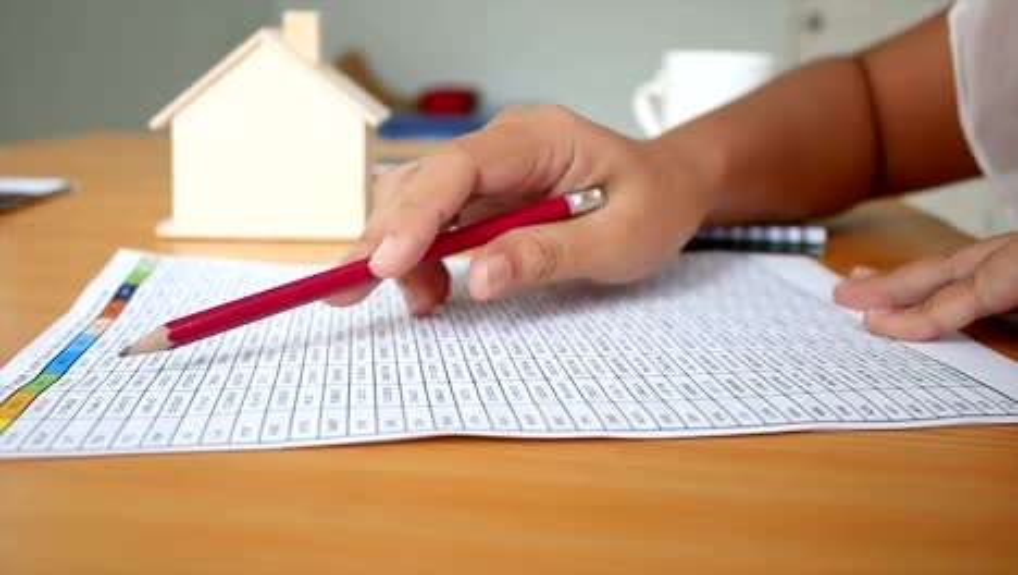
Can you measure the red pencil at [351, 273] to the spiral notebook at [762, 238] (centimeters)? Leave out the unit.
25.9
Can you measure the white mug at [697, 86] to the wooden house model at [270, 142] (centimeters)? Leave out the unit.
35.7
open gripper how much for the red pencil at [351, 273] (centimeters)? Leave out the unit.
0.7
